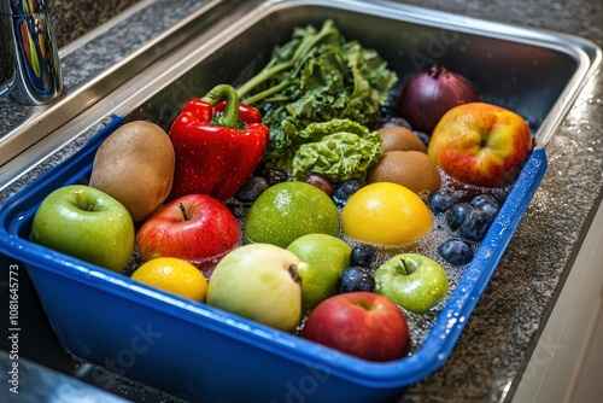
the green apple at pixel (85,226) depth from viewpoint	94 centimeters
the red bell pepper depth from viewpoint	107 centimeters
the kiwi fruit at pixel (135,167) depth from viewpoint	100 centimeters
